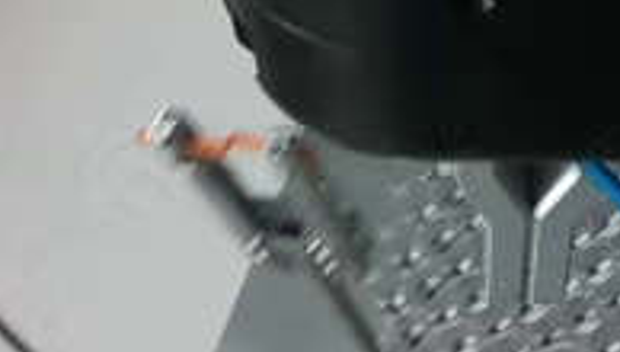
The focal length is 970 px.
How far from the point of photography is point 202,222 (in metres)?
0.405

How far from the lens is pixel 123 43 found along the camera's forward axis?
47.9 centimetres

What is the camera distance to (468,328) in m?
0.342

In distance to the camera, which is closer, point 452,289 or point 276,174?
point 452,289

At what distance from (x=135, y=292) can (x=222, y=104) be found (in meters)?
0.093

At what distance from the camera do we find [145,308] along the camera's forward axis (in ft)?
1.286

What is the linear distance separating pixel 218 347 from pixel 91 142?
0.420 feet

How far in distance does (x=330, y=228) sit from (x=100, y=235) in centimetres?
21.0

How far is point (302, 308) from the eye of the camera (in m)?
0.365

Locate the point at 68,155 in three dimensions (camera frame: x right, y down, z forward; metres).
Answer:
(-0.104, -0.008, 0.448)

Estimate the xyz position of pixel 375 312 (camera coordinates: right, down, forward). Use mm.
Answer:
(24, 50, 357)

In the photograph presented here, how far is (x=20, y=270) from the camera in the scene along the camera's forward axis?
0.420m

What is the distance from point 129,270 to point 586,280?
0.183 m

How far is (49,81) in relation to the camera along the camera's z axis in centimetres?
48.0

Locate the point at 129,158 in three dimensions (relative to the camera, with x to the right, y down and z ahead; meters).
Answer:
(-0.076, -0.007, 0.435)

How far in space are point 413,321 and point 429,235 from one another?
0.117 ft

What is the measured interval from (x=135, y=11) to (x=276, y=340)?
20.2cm

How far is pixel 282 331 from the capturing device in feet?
1.188

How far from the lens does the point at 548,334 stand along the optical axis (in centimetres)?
33.2
